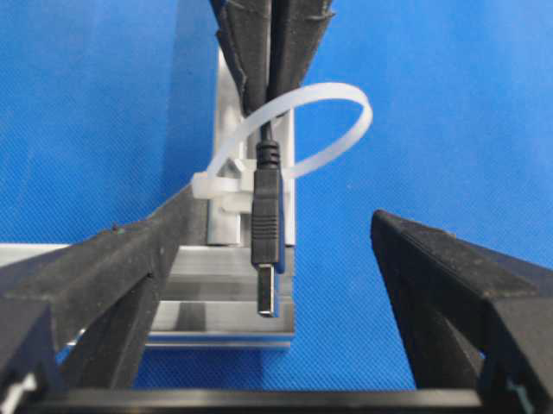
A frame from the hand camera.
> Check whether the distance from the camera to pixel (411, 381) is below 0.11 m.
No
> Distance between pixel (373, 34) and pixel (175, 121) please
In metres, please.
0.104 m
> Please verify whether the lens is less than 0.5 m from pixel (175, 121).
Yes
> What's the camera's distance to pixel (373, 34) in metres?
0.262 m
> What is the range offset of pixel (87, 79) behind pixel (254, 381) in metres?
0.050 m
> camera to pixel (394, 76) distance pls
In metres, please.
0.252 m
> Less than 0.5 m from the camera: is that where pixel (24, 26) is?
Yes
